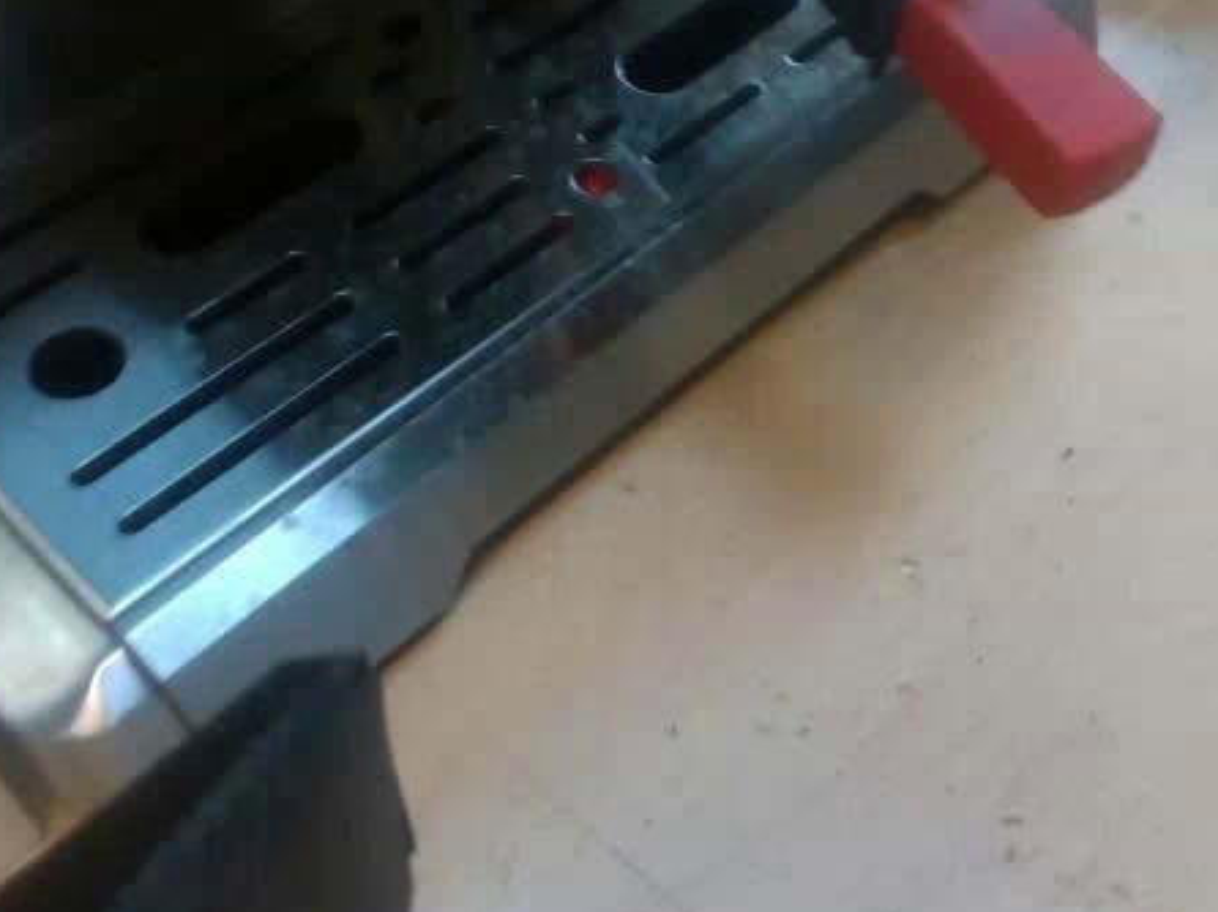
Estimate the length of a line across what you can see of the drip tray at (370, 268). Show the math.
Actual span ≈ 13.0 cm
Opposite edges: (246, 38), (587, 454)
Apparent span = √((587 - 246)² + (454 - 38)²) = 538 px
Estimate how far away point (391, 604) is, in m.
0.342
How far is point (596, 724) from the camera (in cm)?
36.1
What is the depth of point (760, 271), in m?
0.392
